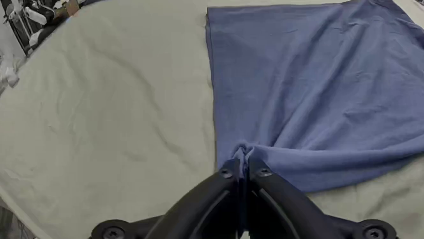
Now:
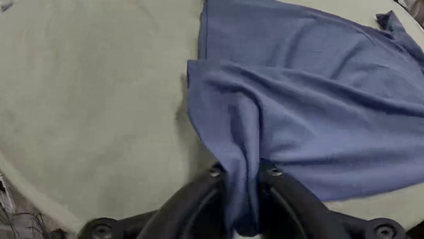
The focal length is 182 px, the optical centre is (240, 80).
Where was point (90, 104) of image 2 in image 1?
[118, 186]
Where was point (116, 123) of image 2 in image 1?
[145, 201]
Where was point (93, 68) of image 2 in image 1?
[111, 150]
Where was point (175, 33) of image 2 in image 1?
[179, 99]
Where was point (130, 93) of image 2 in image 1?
[151, 171]
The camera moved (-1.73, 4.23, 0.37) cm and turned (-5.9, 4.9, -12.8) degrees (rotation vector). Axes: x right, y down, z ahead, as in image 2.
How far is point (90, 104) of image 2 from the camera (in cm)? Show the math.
In image 1: (118, 186)
Lens distortion: too large to triangulate
Depth by eye: about 13.8 cm
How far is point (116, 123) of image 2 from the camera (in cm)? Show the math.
In image 1: (145, 201)
Lens distortion: too large to triangulate
Depth by eye: about 13.5 cm
